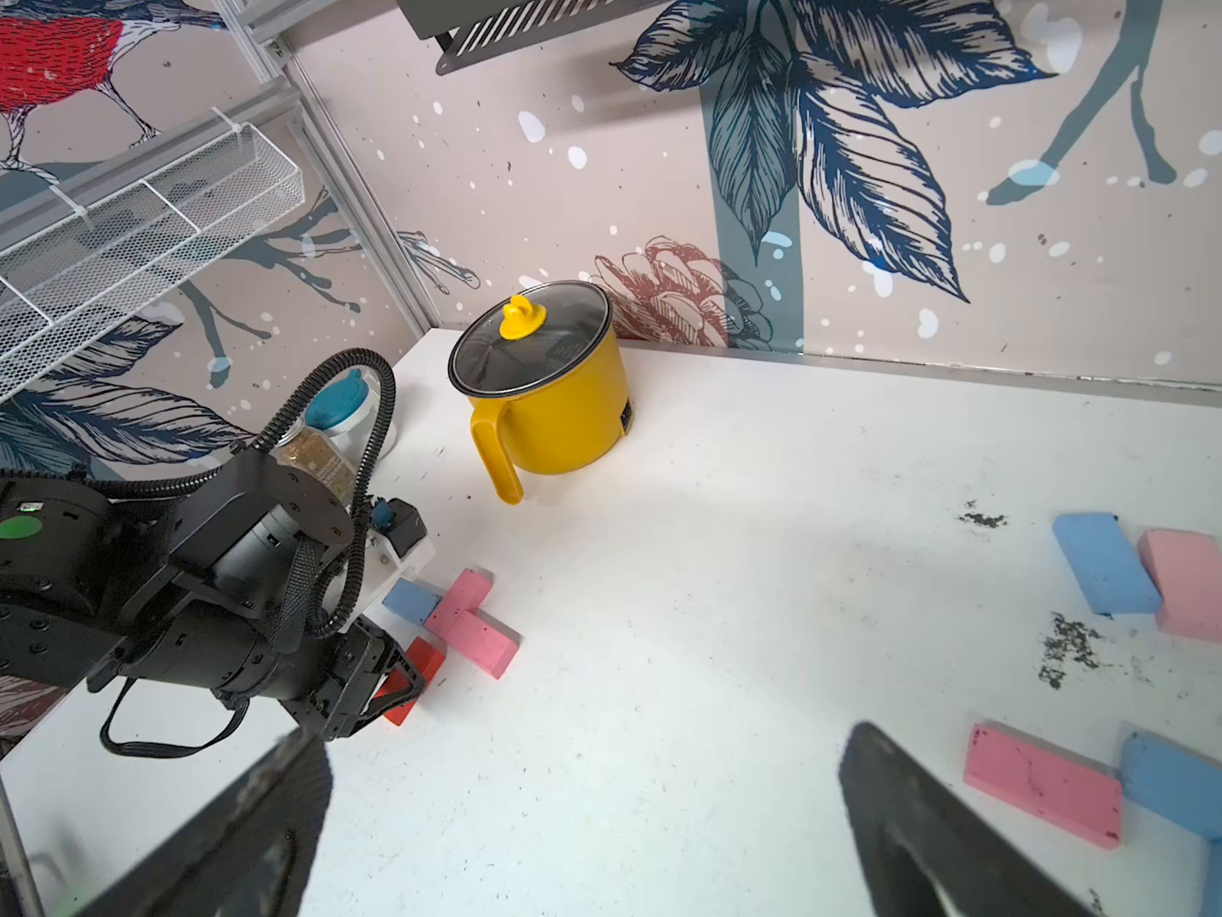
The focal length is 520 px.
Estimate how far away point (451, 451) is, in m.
0.635
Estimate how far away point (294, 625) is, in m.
0.273
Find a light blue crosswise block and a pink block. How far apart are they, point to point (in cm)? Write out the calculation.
Light blue crosswise block: pixel (411, 600), depth ≈ 48.4 cm
Pink block: pixel (1021, 773), depth ≈ 27.3 cm
Difference across the image ≈ 39.3 cm
Depth difference = 48.4 - 27.3 = 21.1 cm
Straight-line distance = sqrt(difference across the image^2 + depth difference^2) = sqrt(39.3^2 + 21.1^2) = 44.6 cm
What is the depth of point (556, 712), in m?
0.387
